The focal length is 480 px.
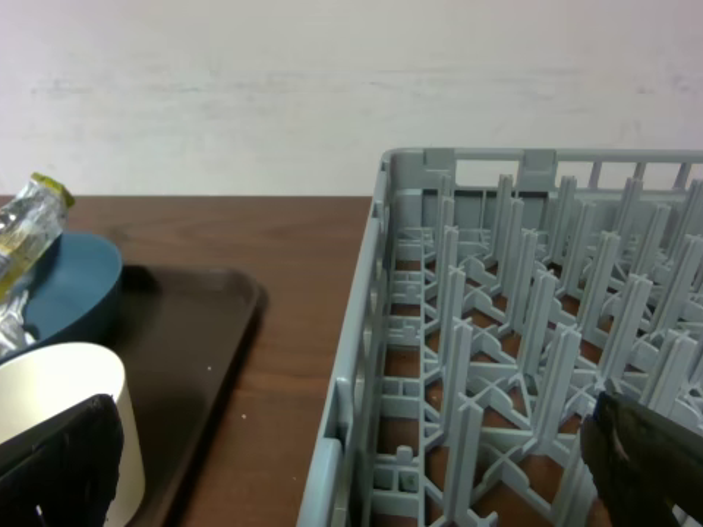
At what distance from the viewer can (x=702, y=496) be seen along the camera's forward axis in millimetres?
67

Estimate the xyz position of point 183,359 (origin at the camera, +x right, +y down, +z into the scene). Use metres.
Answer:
(-0.126, 0.072, 0.355)

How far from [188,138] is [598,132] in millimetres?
482

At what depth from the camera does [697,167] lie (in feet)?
1.44

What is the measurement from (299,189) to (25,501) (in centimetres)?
55.3

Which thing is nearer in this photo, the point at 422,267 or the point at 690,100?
the point at 422,267

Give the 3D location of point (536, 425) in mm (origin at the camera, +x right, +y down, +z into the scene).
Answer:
(105, 92, 270)

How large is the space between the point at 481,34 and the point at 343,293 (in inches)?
12.21

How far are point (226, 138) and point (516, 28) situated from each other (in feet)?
1.14

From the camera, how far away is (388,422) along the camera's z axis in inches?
11.86

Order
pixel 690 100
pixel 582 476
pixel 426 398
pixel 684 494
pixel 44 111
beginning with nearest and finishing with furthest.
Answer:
pixel 684 494 < pixel 582 476 < pixel 426 398 < pixel 690 100 < pixel 44 111

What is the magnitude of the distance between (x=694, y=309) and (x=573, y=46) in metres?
0.29

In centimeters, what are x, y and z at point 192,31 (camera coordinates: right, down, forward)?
(-17.7, -25.9, 52.3)

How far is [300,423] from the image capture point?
0.30 metres

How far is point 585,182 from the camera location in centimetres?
46.5

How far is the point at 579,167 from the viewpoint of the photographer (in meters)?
0.45

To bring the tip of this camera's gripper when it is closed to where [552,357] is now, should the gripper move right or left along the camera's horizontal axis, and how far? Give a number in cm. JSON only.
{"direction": "right", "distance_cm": 10.5}

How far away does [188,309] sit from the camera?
1.344ft

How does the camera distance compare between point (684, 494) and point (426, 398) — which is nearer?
point (684, 494)

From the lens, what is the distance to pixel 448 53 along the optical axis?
50.8 centimetres

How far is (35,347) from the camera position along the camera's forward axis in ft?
0.96

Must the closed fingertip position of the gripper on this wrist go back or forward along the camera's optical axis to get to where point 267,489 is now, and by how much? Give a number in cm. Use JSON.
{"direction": "forward", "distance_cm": 17.0}

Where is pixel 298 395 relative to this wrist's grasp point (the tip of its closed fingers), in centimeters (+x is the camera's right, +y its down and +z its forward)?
(-3.5, 5.6, 22.8)

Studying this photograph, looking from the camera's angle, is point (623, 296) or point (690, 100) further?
point (690, 100)

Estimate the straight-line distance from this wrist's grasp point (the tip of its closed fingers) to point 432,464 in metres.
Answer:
0.20

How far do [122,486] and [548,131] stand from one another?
1.713ft

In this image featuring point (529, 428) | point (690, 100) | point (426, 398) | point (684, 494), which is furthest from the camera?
point (690, 100)
